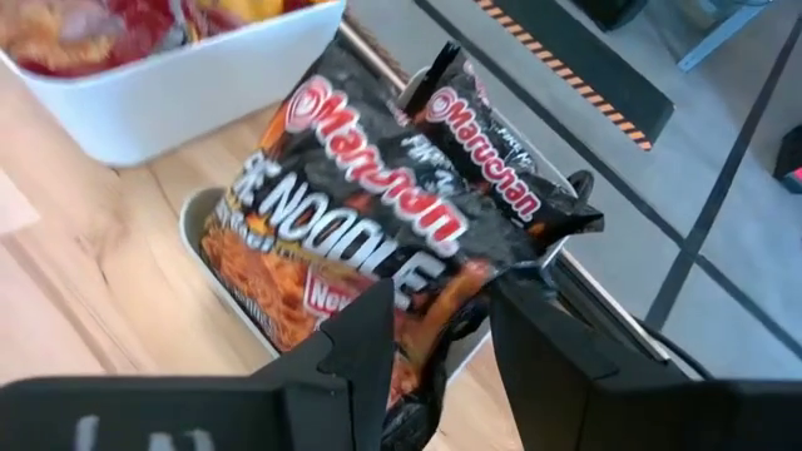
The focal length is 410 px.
claw tip to the white bin seen at column 132, row 110 distance (cm):
20.7
claw tip to the dark red-black packet seen at column 449, row 110 distance (cm):
16.5
